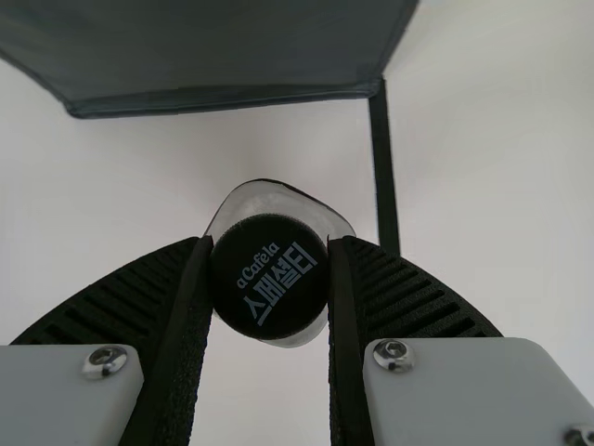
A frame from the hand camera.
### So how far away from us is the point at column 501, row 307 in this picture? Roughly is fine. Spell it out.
Thirty-three centimetres

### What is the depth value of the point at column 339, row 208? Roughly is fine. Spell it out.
Thirty-four centimetres

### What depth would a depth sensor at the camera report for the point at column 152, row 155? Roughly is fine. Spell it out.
Thirty-four centimetres

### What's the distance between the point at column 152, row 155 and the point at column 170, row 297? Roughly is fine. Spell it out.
Twenty-nine centimetres

